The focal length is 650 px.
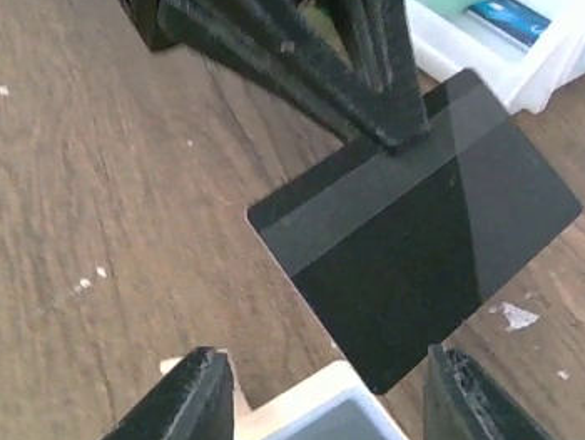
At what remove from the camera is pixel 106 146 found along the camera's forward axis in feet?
1.098

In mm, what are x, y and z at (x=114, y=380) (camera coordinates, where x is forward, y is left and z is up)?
(251, 66, -59)

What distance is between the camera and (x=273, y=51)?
166 mm

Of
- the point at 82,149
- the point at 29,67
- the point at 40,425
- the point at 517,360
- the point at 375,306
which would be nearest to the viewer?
the point at 375,306

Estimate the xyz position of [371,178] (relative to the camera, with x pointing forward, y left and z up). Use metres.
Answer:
(0.167, -0.020, 0.011)

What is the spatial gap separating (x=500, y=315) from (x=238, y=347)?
0.119m

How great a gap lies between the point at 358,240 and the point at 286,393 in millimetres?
109

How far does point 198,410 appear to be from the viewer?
0.263ft

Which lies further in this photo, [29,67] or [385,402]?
[29,67]

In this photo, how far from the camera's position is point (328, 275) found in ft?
0.518

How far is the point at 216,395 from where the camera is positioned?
0.294 feet

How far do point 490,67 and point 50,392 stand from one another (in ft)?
0.904

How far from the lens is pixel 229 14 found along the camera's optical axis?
167mm

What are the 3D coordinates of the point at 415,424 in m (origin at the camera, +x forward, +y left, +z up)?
(0.255, -0.047, -0.077)

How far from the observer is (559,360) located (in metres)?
0.283

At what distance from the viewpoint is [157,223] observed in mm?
305

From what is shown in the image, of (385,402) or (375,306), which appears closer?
(375,306)

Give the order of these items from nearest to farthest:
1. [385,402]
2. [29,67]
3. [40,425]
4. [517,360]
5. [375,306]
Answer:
[375,306], [40,425], [385,402], [517,360], [29,67]

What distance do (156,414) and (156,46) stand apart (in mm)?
158

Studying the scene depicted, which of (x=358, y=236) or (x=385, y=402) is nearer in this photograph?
(x=358, y=236)

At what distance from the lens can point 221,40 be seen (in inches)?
6.94

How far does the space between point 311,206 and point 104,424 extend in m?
0.130

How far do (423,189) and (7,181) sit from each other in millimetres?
219
